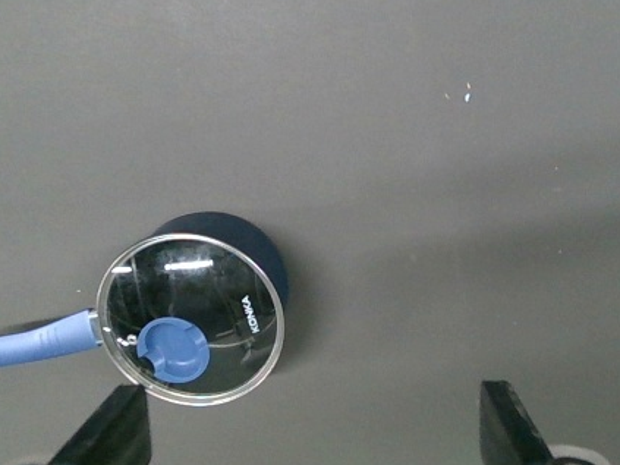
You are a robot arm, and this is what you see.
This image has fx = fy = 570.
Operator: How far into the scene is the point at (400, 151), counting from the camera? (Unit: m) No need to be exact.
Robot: It's roughly 0.54 m from the lens.
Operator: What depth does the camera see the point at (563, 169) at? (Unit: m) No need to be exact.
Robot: Around 0.53 m.
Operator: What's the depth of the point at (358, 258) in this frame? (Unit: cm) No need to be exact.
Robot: 57 cm.
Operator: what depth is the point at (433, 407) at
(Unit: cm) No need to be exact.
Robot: That's 62 cm.
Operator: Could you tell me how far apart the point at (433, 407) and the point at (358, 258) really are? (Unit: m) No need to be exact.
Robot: Roughly 0.19 m.
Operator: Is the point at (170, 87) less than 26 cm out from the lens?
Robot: no
